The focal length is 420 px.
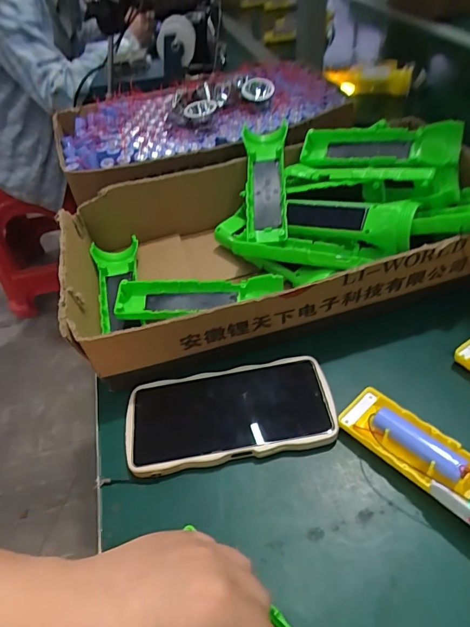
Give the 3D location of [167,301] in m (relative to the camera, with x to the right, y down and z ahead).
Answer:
(-0.070, -0.012, 0.434)

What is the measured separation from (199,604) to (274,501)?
126 mm

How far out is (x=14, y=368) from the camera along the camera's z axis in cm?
139.9

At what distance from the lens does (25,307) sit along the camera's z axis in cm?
156.0

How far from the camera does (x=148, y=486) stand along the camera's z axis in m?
0.330

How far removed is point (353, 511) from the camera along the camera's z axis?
11.72 inches

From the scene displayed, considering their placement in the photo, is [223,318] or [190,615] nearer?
[190,615]

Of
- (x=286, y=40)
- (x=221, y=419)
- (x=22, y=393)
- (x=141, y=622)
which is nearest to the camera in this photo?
(x=141, y=622)

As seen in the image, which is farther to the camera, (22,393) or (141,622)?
(22,393)

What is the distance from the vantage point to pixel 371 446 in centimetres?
31.4

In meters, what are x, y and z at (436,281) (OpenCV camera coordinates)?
(0.189, -0.030, 0.395)

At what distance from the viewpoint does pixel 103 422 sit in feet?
1.233

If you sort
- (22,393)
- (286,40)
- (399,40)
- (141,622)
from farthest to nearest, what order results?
(22,393) → (399,40) → (286,40) → (141,622)

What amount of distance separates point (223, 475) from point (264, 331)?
12.7 centimetres

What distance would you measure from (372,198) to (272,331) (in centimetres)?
18.3

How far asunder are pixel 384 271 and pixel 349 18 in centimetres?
173.3

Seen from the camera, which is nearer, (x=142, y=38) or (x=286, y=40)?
(x=286, y=40)

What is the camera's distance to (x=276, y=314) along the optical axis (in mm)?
366

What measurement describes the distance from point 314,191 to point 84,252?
0.262 meters

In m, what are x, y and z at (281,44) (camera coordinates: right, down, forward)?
(0.104, -0.607, 0.952)

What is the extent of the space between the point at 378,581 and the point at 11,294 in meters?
1.563

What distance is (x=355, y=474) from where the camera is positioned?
315 millimetres

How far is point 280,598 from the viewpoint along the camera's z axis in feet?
0.880
